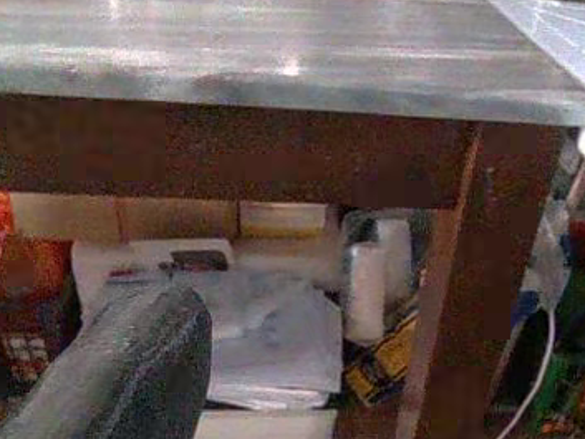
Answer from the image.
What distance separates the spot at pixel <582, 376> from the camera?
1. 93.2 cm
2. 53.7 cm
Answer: 1. 93.2 cm
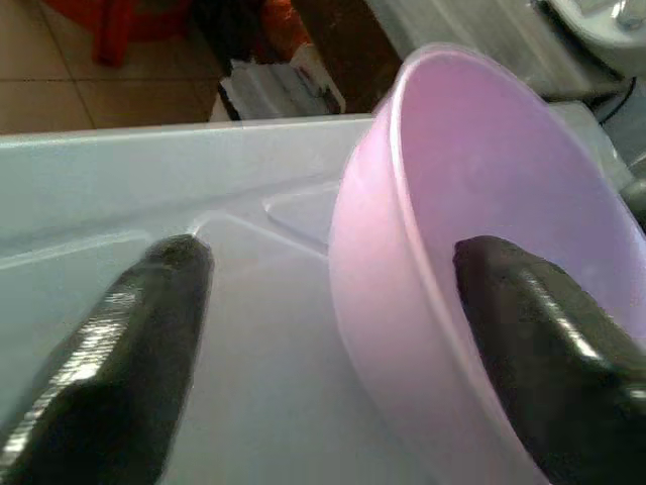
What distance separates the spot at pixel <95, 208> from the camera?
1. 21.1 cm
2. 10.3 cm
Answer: 2. 10.3 cm
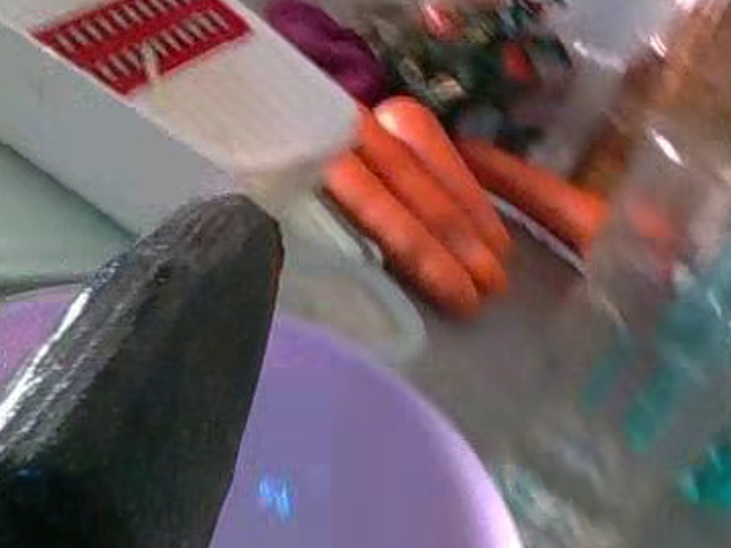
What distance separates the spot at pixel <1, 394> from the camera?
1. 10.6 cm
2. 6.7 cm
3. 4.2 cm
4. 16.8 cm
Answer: 2. 6.7 cm
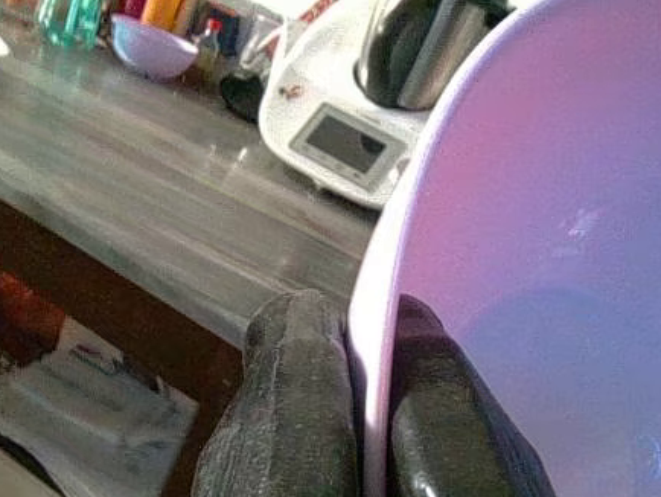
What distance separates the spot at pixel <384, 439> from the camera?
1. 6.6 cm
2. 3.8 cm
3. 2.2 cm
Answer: 1. 6.6 cm
